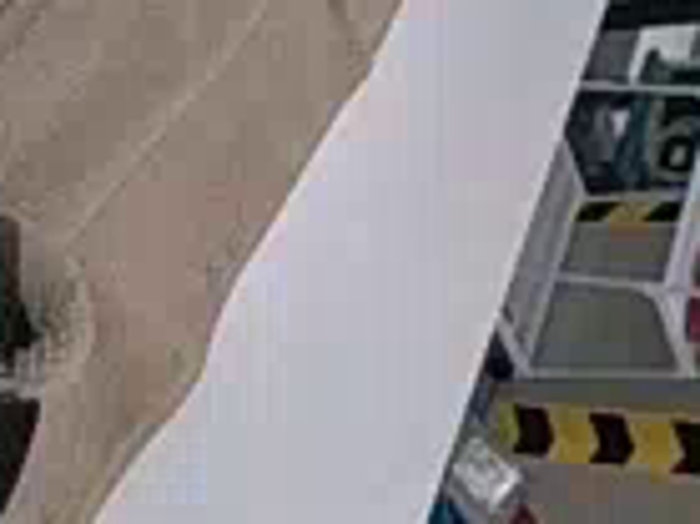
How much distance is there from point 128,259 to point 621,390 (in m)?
2.133

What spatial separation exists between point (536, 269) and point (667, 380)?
405mm

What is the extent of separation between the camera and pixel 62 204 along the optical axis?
0.372 m

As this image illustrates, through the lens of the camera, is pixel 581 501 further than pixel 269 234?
Yes

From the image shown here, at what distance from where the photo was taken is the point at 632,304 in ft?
8.359

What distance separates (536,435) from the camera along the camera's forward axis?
97.90 inches

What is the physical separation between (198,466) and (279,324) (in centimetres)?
7.9

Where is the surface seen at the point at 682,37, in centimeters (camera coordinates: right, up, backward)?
(100.6, 67.1, -333.8)

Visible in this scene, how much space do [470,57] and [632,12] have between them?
6.228ft

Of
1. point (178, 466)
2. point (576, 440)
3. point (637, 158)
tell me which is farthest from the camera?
point (637, 158)

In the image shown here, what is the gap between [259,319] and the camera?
0.485m

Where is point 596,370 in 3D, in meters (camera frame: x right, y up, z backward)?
(0.561, -0.247, -2.448)

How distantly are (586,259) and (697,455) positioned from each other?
61.5 cm

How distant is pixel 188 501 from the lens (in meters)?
0.446

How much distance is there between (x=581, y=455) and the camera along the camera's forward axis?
242.0cm

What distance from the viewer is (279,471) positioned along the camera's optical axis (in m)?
0.497

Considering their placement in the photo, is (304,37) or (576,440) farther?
(576,440)

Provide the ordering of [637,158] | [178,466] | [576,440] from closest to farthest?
[178,466], [576,440], [637,158]

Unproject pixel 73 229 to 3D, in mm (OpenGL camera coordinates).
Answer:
(-93, 10, -378)

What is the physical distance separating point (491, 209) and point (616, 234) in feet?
6.937

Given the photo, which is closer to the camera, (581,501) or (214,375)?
(214,375)

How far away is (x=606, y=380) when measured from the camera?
2.438 meters

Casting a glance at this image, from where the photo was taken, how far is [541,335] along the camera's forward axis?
103.02 inches
